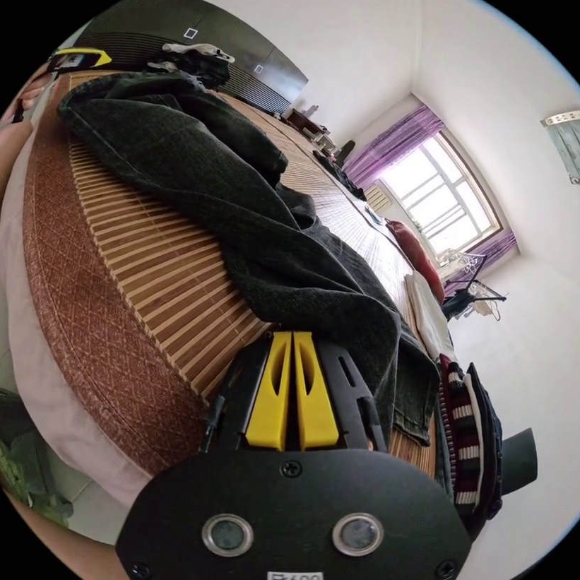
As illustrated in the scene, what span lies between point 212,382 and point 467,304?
3353mm

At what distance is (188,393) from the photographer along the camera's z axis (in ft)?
0.370

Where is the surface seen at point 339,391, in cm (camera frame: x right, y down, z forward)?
(2.0, 4.0, 7.2)

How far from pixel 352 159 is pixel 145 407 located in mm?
4775

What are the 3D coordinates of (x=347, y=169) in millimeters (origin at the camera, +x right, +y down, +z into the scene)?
(1207, -2600, 3734)

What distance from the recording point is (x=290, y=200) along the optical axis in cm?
33.5

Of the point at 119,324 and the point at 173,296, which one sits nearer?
the point at 119,324

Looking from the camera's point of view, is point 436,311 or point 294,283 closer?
point 294,283

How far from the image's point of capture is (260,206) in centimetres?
21.6

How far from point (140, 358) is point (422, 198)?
5014 mm

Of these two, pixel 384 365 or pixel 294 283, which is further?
pixel 294 283

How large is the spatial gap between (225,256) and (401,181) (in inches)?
189.53

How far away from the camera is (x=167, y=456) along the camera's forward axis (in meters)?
0.081

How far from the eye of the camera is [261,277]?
0.200 metres

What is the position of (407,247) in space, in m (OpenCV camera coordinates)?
(0.857, -0.327, 1.299)

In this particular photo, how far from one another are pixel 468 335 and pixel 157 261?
4.237m

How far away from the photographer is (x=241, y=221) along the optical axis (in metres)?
0.197

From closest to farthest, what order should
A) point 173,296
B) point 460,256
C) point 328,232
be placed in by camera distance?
point 173,296, point 328,232, point 460,256

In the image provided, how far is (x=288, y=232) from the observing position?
0.221 metres

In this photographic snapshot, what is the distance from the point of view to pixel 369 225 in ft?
3.004

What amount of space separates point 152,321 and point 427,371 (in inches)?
14.39

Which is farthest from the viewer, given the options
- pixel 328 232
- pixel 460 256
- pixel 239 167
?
pixel 460 256

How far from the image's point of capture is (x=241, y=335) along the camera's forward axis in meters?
0.166
